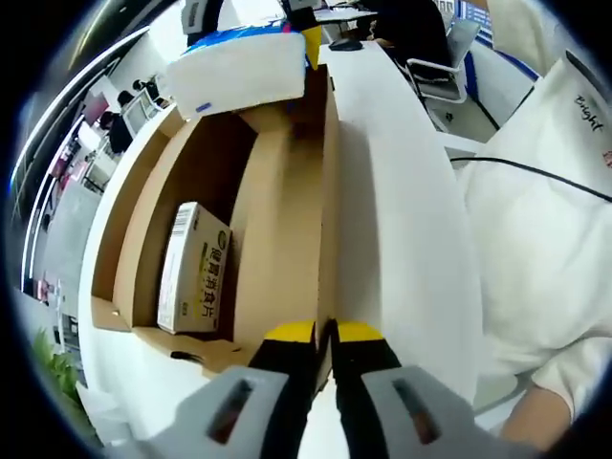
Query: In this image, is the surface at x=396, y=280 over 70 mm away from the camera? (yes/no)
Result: yes
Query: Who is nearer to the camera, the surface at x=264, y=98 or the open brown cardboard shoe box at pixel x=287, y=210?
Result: surface at x=264, y=98
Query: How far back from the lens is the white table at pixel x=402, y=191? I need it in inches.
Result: 8.1
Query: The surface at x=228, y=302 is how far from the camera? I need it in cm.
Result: 18.8
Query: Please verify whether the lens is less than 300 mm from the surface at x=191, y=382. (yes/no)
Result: yes
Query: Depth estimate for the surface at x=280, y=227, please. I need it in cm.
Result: 20.7
